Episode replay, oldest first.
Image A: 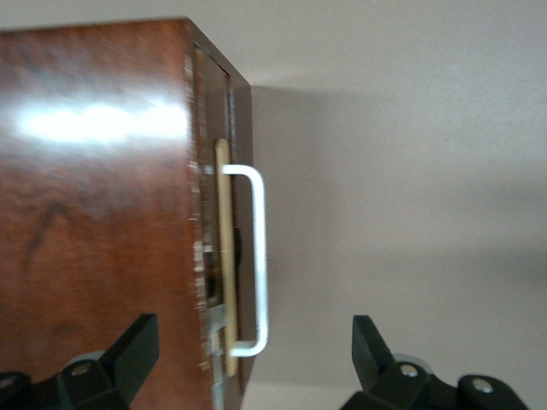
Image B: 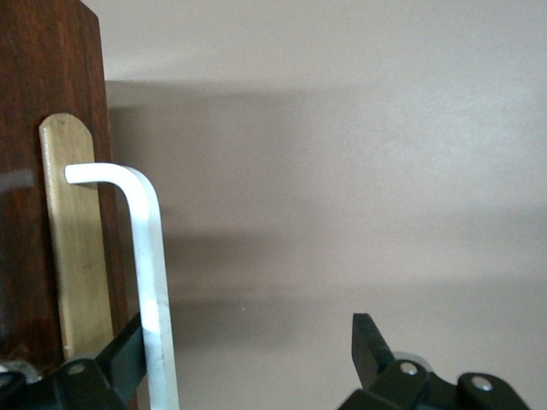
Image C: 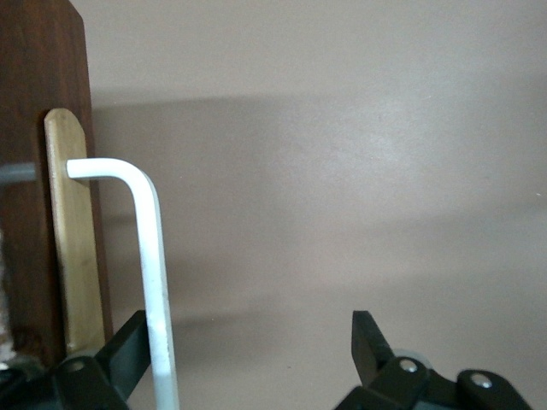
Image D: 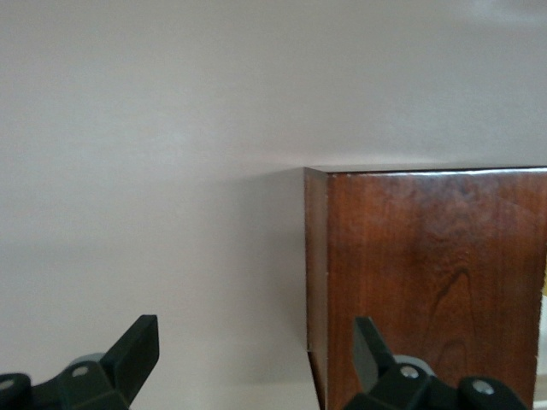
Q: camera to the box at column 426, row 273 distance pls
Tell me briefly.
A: Close to 14.9in.
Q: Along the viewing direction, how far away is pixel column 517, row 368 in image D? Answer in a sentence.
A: It's 15.9in away.
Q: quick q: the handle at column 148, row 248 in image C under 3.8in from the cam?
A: nope
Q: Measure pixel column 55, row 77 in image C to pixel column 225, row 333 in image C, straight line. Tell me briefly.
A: Straight line: 8.4in.
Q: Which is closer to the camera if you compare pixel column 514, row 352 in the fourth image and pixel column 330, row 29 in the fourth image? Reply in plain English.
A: Pixel column 514, row 352 in the fourth image, by the look of it.
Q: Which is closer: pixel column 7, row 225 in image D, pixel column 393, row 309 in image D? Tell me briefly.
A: Pixel column 393, row 309 in image D, it seems.
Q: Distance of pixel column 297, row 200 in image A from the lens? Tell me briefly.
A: Roughly 16.4in from the viewpoint.
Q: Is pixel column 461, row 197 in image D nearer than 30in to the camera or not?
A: yep
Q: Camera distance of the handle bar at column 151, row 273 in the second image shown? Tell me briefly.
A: 5.1in, roughly.
